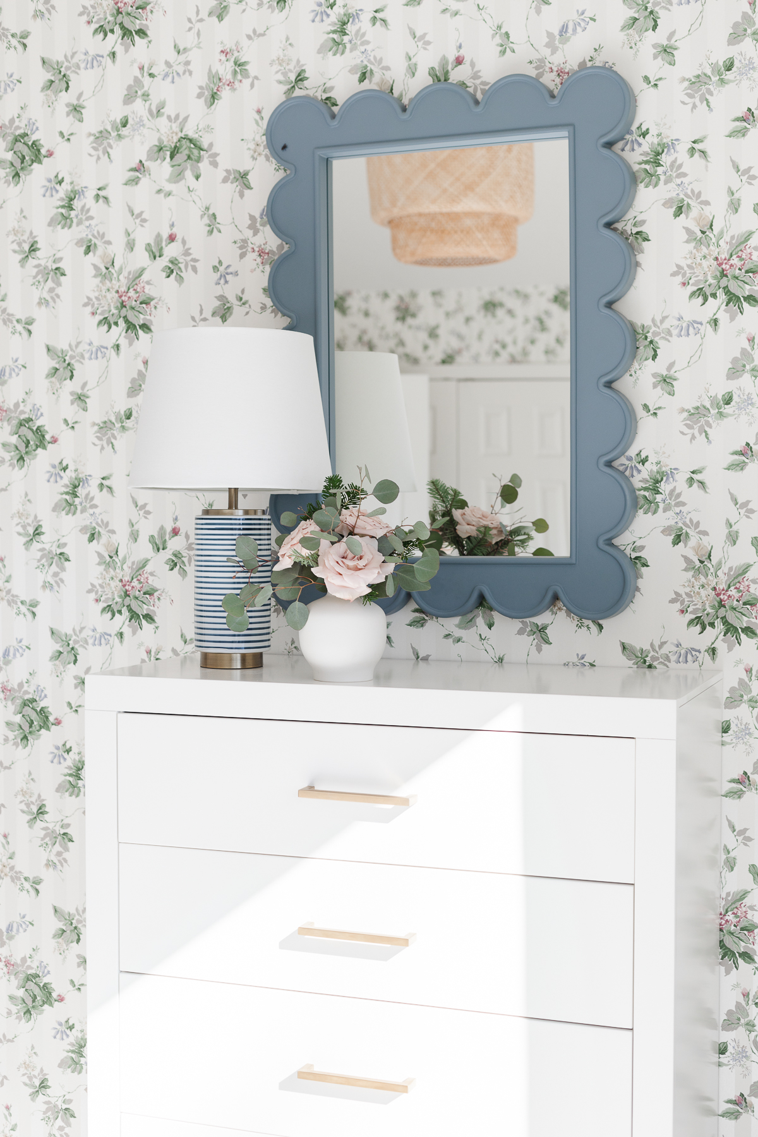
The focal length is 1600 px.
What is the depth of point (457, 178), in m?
2.685
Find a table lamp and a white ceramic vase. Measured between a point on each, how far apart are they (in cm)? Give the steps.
Table lamp: pixel (228, 450), depth ~ 245.0 cm
White ceramic vase: pixel (343, 639), depth ~ 239.9 cm
Offset across the image ~ 33.7 cm
Depth offset = 245.0 - 239.9 = 5.1 cm
Distance = sqrt(offset across the image**2 + depth offset**2) = sqrt(33.7**2 + 5.1**2) = 34.1 cm
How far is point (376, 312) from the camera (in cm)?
272.7
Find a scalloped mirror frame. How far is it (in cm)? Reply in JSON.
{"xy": [594, 299], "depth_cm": 260.8}
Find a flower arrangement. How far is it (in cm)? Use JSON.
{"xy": [338, 553], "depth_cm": 237.4}
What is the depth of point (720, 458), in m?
2.599
